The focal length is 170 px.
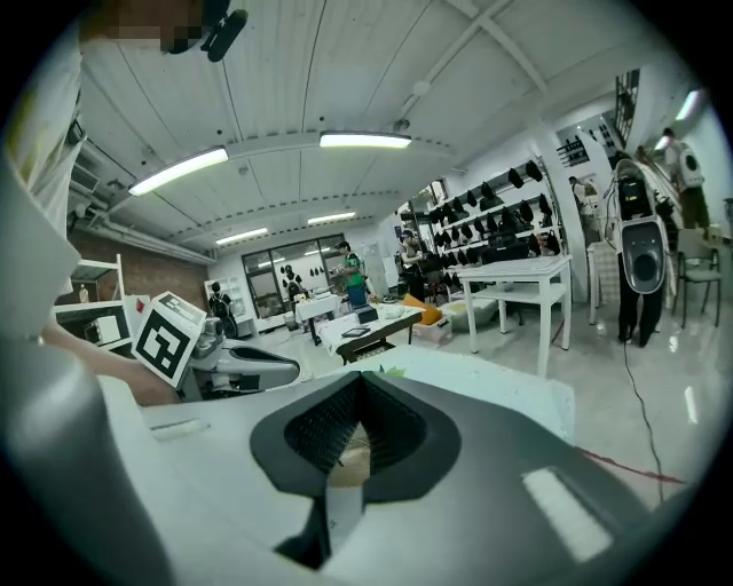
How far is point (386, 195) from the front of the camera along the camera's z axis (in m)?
4.068

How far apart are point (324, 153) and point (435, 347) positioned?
2960mm

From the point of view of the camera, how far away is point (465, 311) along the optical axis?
6.060 feet

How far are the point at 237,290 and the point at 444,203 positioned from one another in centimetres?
549.2

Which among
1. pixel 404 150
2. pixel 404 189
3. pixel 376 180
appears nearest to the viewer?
pixel 404 150

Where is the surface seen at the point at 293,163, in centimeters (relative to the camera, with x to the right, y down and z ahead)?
(-104.2, -186.7, 212.3)

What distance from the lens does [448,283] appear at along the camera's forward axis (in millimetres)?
2908

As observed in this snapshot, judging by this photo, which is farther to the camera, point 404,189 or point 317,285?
point 317,285

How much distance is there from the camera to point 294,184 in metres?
2.721

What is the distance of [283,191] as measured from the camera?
281.3 cm

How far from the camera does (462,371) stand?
356 mm

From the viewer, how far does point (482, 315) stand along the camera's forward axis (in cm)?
176.4

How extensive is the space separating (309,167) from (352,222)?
2.598 meters

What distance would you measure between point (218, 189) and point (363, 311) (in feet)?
9.691

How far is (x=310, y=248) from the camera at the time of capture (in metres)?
4.649

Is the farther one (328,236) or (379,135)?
(328,236)

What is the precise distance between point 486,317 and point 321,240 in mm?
4340

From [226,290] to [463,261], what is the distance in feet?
19.299

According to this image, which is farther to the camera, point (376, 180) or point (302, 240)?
point (302, 240)

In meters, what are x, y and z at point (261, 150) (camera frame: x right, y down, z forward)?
(-1.132, -1.534, 1.438)

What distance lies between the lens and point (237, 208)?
2.785 metres

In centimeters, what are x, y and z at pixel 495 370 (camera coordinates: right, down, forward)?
(29.6, 18.3, 31.7)

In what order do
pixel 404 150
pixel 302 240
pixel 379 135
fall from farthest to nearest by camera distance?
1. pixel 302 240
2. pixel 404 150
3. pixel 379 135
